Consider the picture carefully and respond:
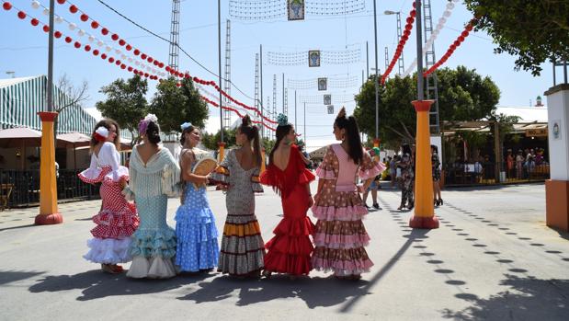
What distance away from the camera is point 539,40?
5.88 m

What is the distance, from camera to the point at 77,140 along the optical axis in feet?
63.4

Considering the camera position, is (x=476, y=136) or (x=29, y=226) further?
(x=476, y=136)

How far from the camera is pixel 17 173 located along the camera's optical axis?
15289 millimetres

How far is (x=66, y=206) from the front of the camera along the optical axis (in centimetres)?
1583

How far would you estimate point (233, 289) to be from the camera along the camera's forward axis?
5.11 m

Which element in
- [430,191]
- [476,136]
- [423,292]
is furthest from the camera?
[476,136]

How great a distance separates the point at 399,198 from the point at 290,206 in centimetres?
1268

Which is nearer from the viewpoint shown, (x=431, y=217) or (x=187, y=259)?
(x=187, y=259)

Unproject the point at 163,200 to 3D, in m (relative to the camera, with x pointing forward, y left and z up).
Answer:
(5.61, 1.35, -0.44)

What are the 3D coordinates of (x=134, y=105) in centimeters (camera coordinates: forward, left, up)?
(2958, 879, 324)

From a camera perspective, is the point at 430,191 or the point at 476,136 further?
the point at 476,136

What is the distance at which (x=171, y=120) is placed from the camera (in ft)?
102

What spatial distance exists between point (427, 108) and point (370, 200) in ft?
22.4

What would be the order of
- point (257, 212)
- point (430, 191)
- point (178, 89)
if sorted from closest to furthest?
point (430, 191) < point (257, 212) < point (178, 89)

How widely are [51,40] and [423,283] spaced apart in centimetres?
976

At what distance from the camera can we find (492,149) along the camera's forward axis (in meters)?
32.8

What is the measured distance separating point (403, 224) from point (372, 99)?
2631 cm

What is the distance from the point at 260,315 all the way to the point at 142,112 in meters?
27.1

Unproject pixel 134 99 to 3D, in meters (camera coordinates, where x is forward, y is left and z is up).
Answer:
(29.81, 8.86, 3.59)

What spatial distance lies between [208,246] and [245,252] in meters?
0.51

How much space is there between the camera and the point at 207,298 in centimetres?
476

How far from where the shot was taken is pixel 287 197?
18.0 feet
